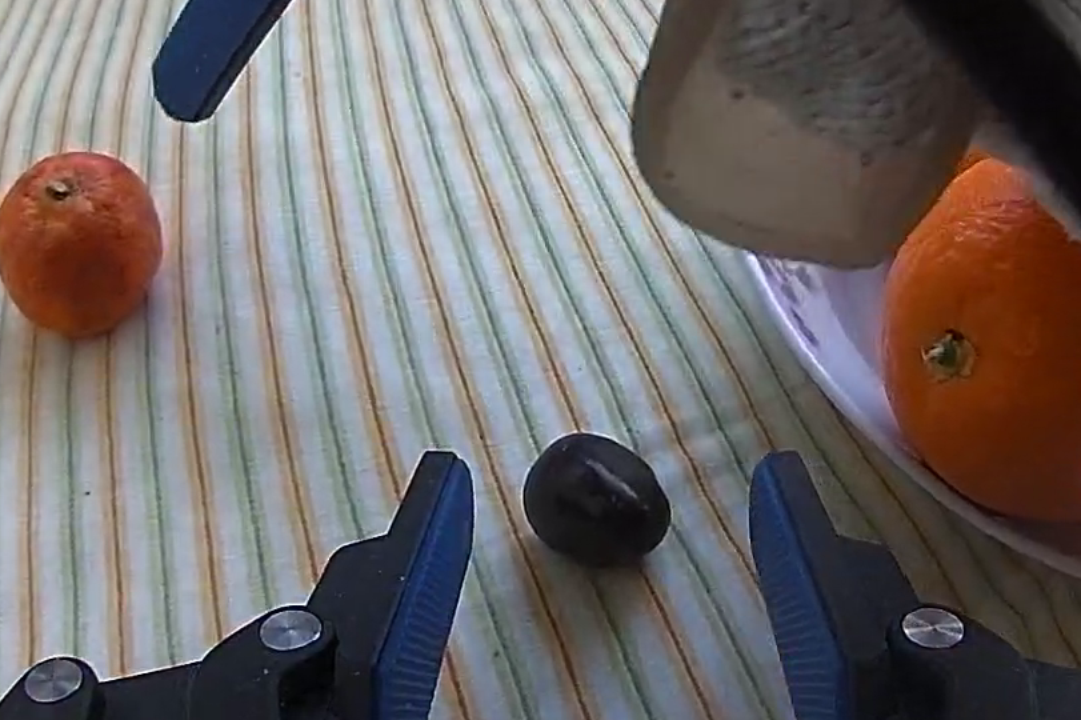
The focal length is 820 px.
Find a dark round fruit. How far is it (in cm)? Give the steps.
Location: (595, 504)
Endpoints: (531, 469), (665, 536)
Size in the image = √((665 - 531)² + (536 - 469)²) = 150 px
Actual size ≈ 2.5 cm
Distance from the camera = focal length · actual size / size in the image = 820 · 2.5 / 150 = 13.7 cm
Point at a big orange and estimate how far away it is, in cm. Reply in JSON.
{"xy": [1031, 384], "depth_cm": 10.0}
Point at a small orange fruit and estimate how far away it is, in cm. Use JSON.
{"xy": [76, 234], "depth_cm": 13.2}
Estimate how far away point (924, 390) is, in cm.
11.5
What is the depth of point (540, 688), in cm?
11.8
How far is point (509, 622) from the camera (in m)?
0.125
